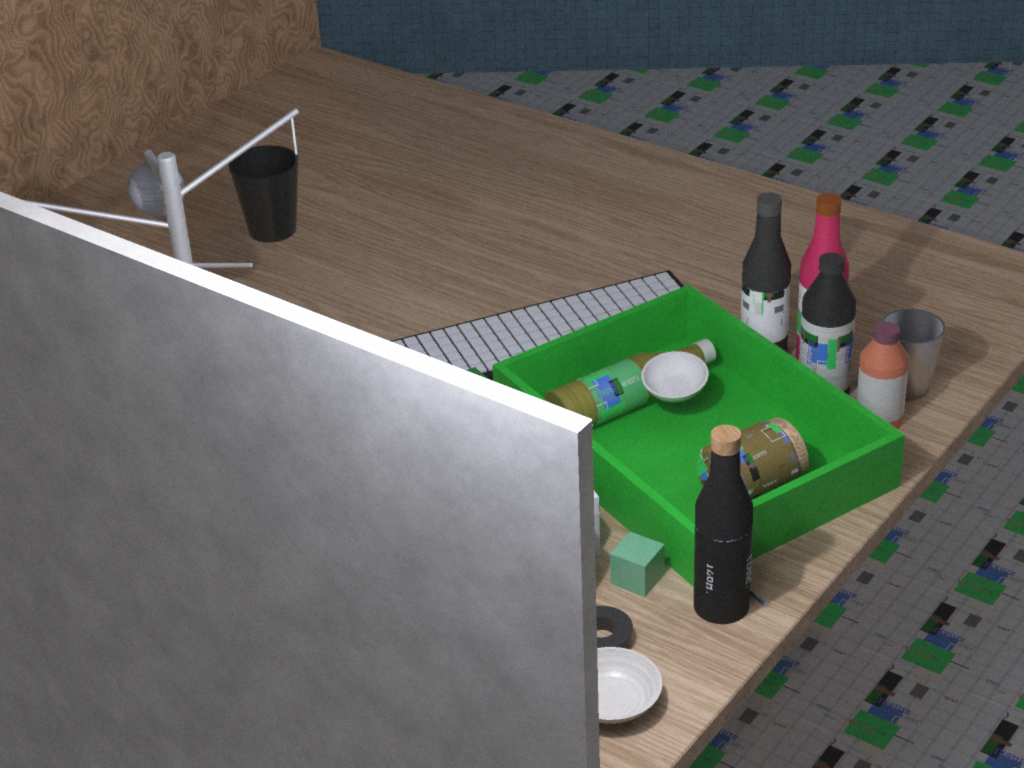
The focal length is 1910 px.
[request] Along the viewing direction, how far away is the bowl at 675,376? Roughly is fine.
[reply] 233 centimetres
[request] Checking: how far is the spot at 793,402 from my camera right now? Roughly is fine.
[reply] 232 centimetres
[request] Is the cup at 919,346 nearer than 170 centimetres to the camera or not? Reply YES or NO.
[reply] NO
[request] Tell me how far into the scene the spot at 623,286 sits, measured from the camera. Roughly is fine.
[reply] 256 centimetres
[request] Please determine how far apart the bowl at 675,376 and the spot at 623,286 are. Roughly is fine.
[reply] 27 centimetres
[request] Does the bottle at 884,374 fall at a range of less than 500 centimetres from the camera? Reply YES or NO.
[reply] YES
